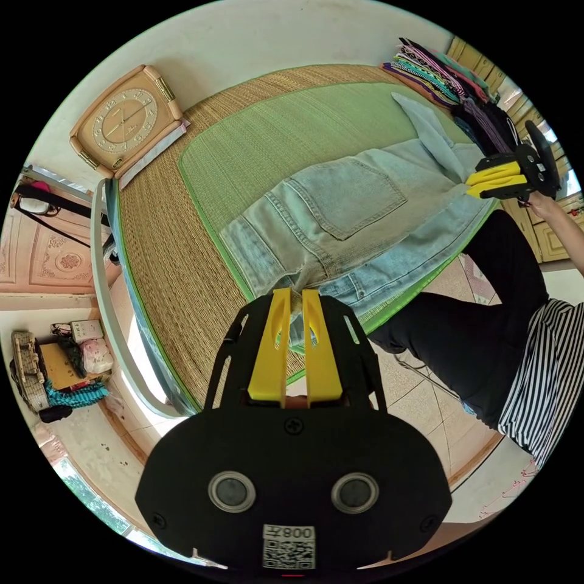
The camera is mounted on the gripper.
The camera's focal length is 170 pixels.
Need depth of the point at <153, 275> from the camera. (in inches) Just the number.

16.1

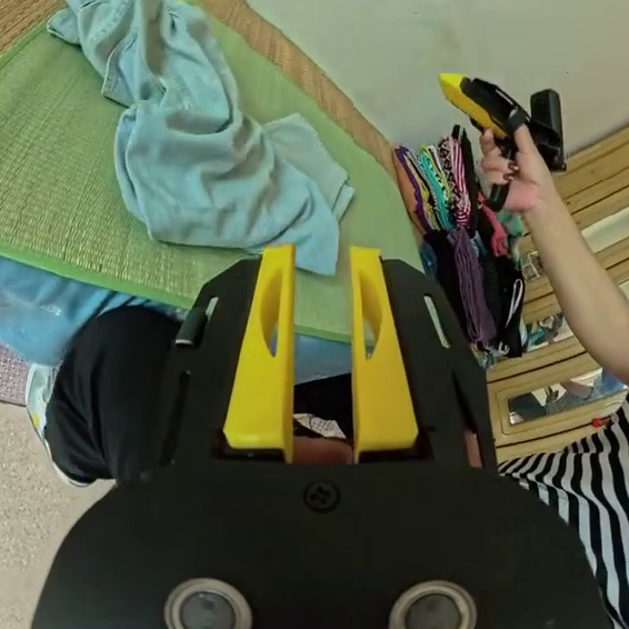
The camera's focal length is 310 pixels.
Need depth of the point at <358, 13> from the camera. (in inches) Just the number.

33.2

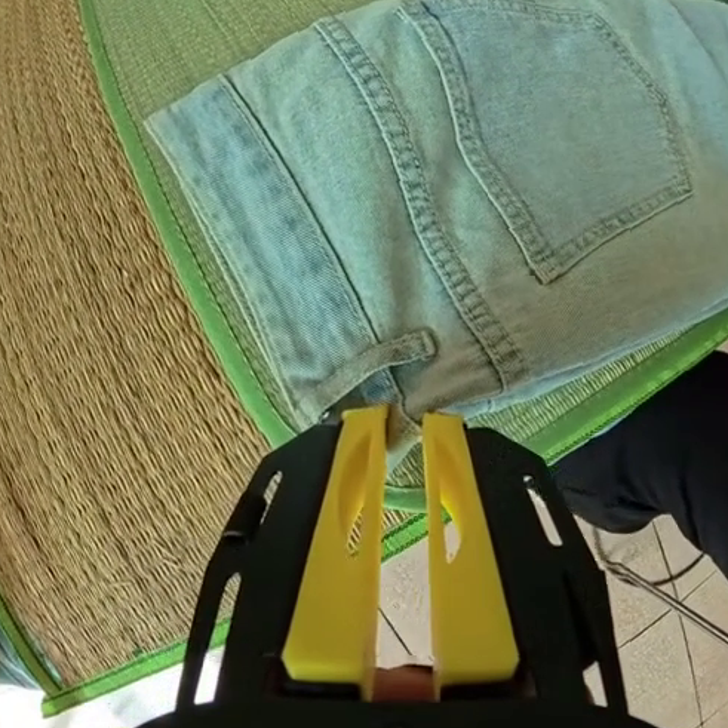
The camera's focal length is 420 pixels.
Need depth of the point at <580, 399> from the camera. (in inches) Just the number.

11.1

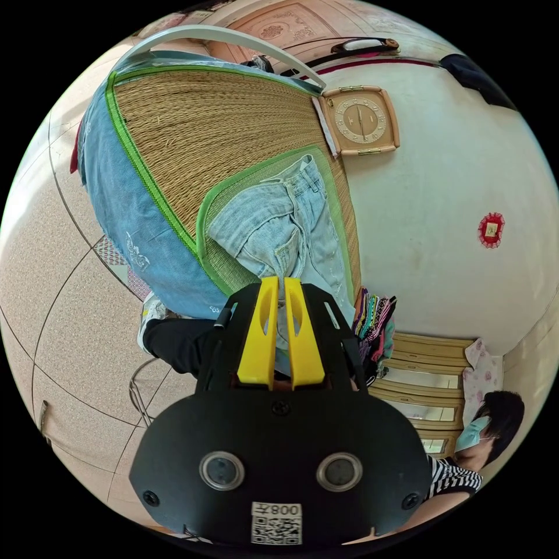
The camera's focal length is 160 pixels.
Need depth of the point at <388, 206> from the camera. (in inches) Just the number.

39.8

